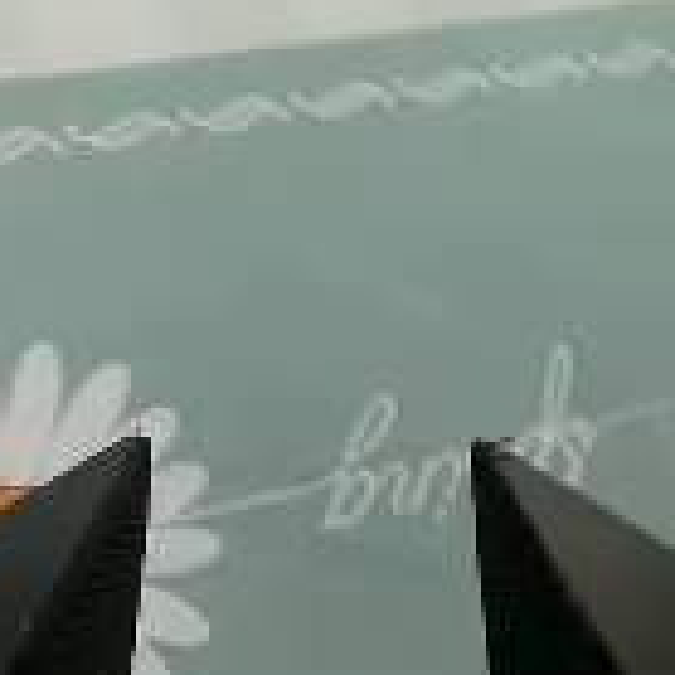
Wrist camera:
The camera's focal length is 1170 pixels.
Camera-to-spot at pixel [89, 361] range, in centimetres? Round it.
33
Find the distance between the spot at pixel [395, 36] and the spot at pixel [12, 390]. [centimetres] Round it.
16
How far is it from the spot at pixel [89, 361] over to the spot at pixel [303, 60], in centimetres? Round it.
11
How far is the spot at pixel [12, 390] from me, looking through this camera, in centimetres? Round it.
33
